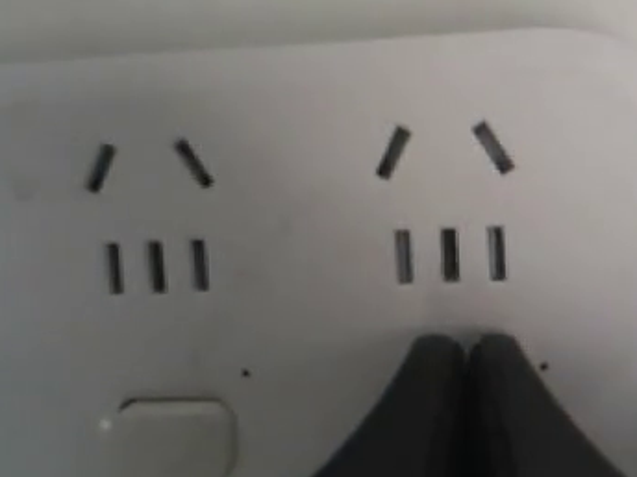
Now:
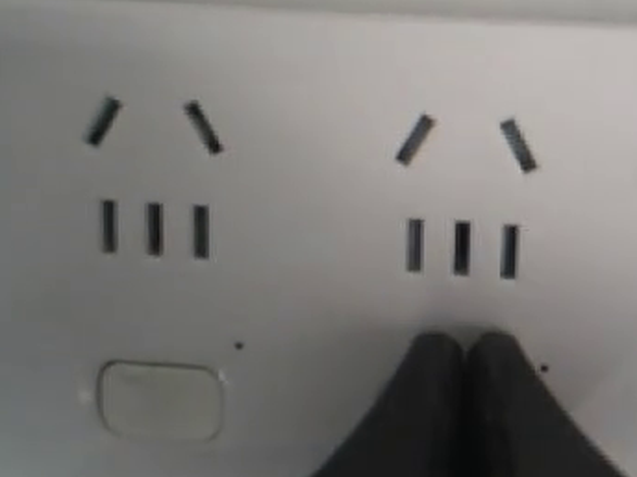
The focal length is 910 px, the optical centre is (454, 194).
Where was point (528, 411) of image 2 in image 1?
on the gripper
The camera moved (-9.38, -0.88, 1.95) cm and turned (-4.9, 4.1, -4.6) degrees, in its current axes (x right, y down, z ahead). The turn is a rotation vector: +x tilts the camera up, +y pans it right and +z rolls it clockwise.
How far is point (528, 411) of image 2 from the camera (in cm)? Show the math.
Match in image 1: it moves with the camera, so can't triangulate
Depth by eye: about 9.4 cm
